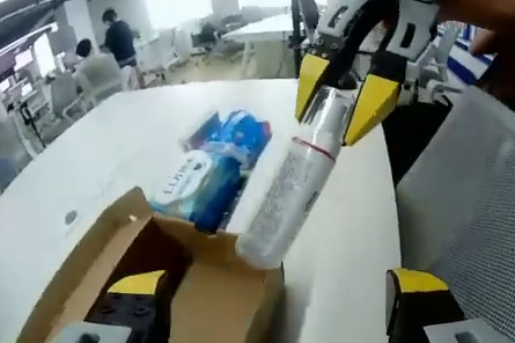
How wide is the bottle at (286, 195), so I know how far to open the claw? -> 1.1 in
How far off is the open box at (188, 305) from whoever took this picture? -> 9.9 in
Which is nearer in depth, the bottle at (286, 195) or the white counter at (101, 177)? -> the bottle
